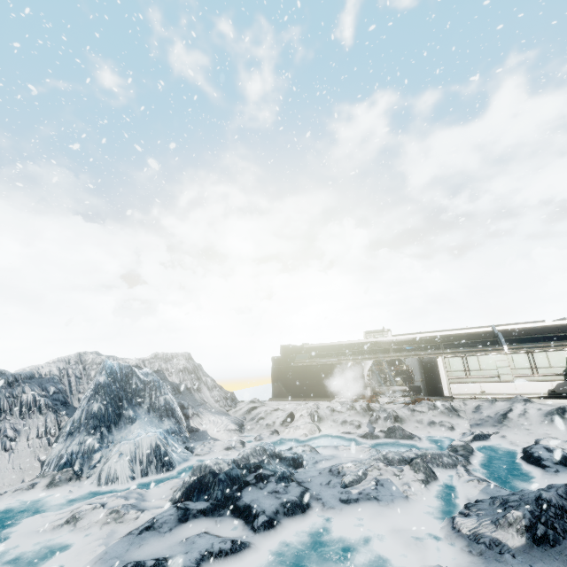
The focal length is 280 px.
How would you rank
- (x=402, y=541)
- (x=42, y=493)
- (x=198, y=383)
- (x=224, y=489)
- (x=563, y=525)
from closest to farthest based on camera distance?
(x=563, y=525), (x=402, y=541), (x=224, y=489), (x=42, y=493), (x=198, y=383)

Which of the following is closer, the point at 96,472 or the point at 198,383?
the point at 96,472

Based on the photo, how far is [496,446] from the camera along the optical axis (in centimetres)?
1303

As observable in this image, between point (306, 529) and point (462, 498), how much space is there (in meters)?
4.94

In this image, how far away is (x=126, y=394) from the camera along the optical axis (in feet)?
59.0

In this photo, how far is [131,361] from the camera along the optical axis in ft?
76.6

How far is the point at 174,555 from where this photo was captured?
6863 mm

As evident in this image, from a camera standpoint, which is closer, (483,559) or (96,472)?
(483,559)

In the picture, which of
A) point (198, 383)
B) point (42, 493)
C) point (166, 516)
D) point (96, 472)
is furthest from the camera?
point (198, 383)

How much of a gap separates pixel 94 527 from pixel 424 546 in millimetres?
9216

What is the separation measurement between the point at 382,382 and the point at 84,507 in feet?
81.8

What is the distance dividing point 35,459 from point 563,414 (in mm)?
25823

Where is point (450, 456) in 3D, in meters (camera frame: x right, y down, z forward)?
(6.56, 6.80, 11.13)

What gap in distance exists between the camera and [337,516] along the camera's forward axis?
8211 mm

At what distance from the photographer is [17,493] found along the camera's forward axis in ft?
37.1

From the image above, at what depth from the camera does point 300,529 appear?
7.84m

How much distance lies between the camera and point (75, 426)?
15117mm

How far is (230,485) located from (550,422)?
1540cm

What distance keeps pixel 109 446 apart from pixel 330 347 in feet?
60.2

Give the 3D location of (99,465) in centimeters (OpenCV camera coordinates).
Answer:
(-842, 834, 1298)

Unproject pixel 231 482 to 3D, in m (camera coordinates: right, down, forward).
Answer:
(-1.74, 6.69, 9.54)

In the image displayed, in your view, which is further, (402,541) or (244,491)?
(244,491)

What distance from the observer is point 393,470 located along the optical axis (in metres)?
10.2
